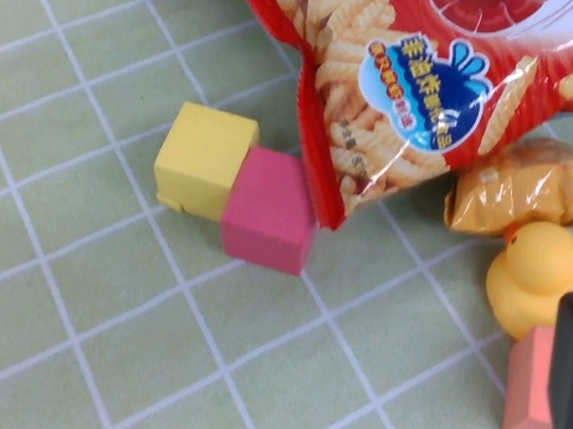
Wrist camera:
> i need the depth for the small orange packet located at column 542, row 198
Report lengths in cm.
32.3 centimetres.
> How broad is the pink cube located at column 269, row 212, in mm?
38 millimetres.
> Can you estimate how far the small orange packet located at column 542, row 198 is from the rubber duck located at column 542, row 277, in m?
0.035 metres.
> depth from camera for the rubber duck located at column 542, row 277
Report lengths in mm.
310 millimetres.
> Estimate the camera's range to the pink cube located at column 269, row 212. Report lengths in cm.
31.1 centimetres.
